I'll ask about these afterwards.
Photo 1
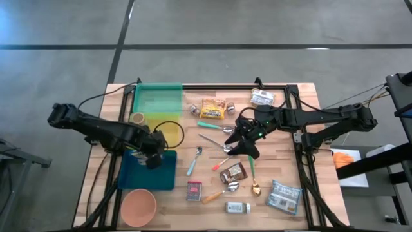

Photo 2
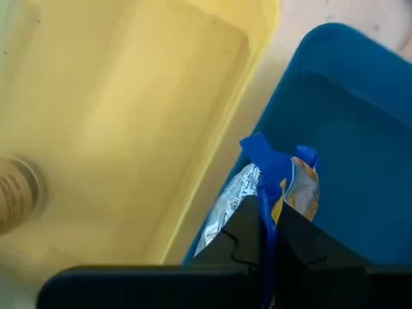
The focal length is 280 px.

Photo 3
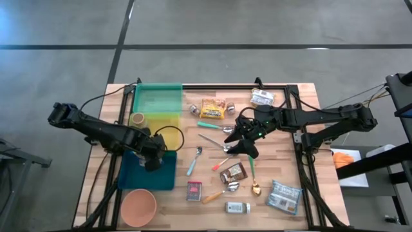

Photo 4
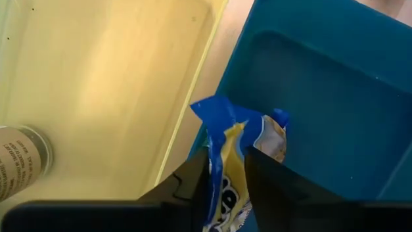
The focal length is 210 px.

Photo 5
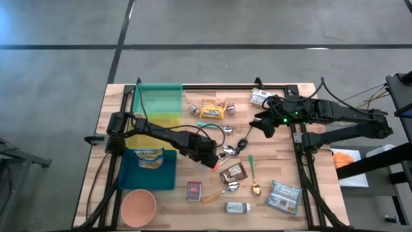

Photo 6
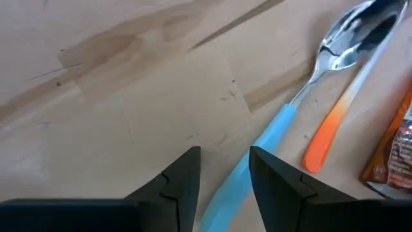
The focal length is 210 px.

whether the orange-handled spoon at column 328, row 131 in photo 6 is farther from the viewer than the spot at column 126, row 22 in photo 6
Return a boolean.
true
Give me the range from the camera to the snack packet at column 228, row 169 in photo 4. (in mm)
91
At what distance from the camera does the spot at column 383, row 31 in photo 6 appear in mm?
119
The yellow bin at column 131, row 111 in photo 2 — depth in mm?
216
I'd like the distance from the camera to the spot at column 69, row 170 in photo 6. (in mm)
94
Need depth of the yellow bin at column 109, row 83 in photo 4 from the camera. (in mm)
189
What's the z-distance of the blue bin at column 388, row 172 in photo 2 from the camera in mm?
198
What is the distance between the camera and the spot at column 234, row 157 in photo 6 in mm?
118
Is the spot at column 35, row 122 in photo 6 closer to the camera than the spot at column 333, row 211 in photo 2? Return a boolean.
true
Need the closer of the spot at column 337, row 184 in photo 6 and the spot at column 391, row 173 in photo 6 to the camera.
spot at column 391, row 173 in photo 6
